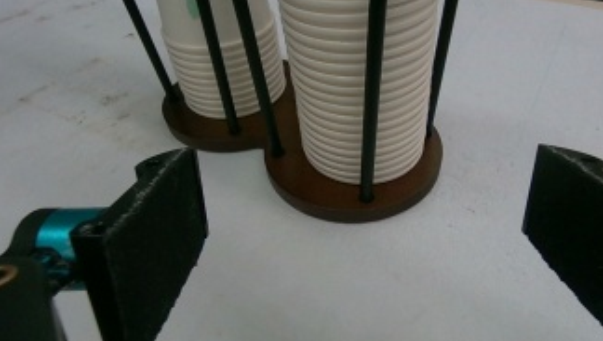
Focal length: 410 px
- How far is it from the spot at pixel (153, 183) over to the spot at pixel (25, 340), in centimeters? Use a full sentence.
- Measured in 3D, the distance from the spot at pixel (153, 183) to the spot at pixel (25, 340) is 3.8 centimeters.
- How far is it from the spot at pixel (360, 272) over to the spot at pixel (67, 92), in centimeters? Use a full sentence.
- Measured in 3D, the distance from the spot at pixel (360, 272) to the spot at pixel (67, 92) is 29.1 centimeters.
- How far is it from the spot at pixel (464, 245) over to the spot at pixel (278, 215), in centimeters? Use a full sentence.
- Measured in 3D, the distance from the spot at pixel (464, 245) to the spot at pixel (278, 215) is 9.9 centimeters.
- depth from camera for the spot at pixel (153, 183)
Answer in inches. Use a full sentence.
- The estimated depth of the spot at pixel (153, 183) from the camera is 3.3 inches.
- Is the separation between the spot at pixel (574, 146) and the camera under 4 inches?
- no
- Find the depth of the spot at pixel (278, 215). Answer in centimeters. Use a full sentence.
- The camera sees the spot at pixel (278, 215) at a depth of 22.5 centimeters.
